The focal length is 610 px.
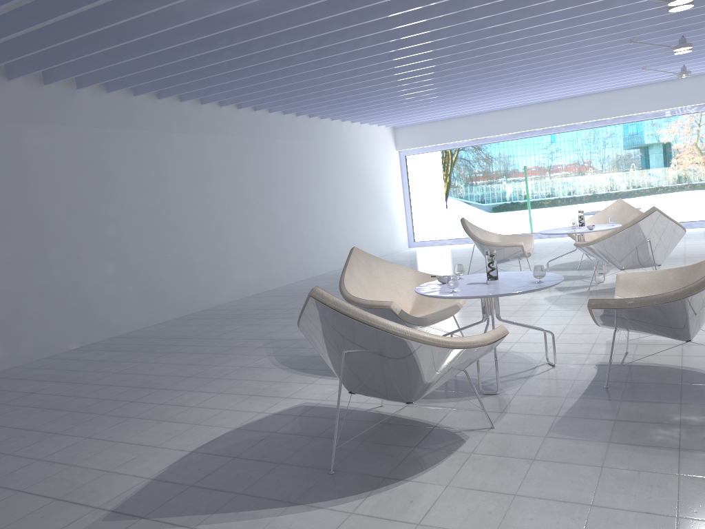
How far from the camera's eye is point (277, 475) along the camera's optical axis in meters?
2.50

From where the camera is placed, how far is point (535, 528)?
6.25 feet

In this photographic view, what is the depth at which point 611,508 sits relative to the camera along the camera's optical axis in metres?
1.97

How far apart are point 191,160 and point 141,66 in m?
1.84

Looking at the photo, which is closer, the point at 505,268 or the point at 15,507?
the point at 15,507

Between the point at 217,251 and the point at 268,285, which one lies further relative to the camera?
the point at 268,285

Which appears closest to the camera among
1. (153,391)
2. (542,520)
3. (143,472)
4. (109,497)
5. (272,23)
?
(542,520)

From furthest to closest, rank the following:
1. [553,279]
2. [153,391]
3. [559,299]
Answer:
[559,299] > [153,391] > [553,279]

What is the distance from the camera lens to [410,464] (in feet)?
8.07

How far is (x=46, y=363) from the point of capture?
5.24 metres

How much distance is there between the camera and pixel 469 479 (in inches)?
89.7

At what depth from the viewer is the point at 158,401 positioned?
374cm

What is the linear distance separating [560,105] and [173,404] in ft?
30.5

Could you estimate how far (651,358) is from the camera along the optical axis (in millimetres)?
3475

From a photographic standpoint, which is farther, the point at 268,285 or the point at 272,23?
the point at 268,285

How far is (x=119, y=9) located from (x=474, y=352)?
336 cm

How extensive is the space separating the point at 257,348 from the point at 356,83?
3.73 metres

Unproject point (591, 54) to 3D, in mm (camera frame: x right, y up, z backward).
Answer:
(2822, 2480, -7222)

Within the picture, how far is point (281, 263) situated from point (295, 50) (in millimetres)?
3792

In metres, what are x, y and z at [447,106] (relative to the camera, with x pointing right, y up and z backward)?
(1.59, 2.66, -10.28)

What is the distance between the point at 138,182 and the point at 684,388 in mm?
5500

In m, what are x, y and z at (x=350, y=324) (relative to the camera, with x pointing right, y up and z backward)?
(-0.01, -0.23, -2.37)

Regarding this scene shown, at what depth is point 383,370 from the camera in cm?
248
